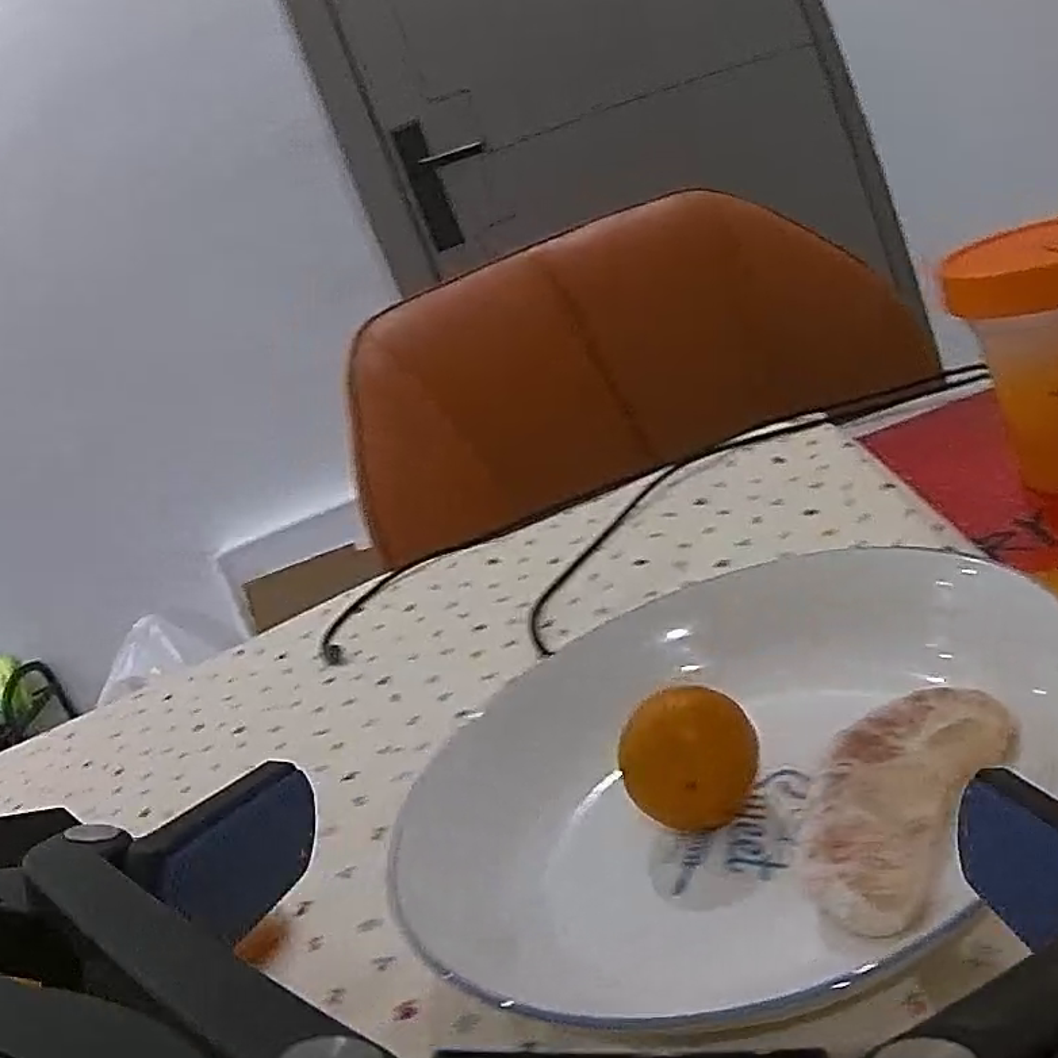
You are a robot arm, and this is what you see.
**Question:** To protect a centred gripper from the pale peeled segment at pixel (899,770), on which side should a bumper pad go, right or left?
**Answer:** Right.

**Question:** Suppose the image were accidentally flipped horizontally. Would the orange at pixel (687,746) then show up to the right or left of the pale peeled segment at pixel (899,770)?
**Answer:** Right.

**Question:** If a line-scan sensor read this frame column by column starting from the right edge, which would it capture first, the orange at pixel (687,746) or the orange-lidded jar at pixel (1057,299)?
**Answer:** The orange-lidded jar.

